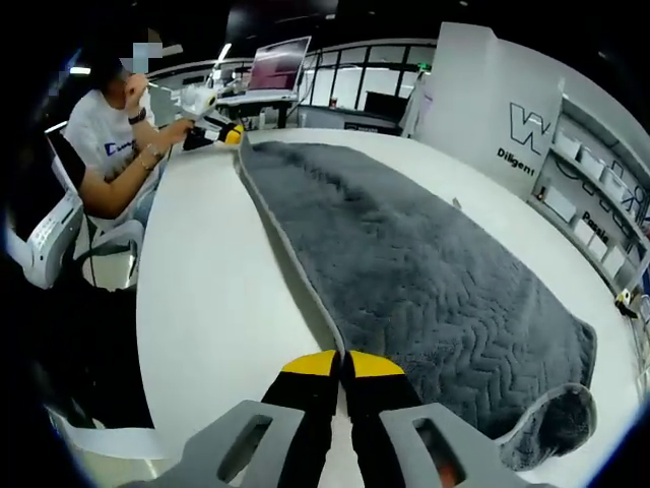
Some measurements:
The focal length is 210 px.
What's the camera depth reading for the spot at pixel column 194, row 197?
0.241m
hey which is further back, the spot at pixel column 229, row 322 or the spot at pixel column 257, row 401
the spot at pixel column 229, row 322
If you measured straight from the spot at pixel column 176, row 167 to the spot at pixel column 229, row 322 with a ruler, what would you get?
0.397m
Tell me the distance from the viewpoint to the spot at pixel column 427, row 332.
0.139m
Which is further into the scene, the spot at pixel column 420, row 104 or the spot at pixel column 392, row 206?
the spot at pixel column 420, row 104
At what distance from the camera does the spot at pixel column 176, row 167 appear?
0.326m
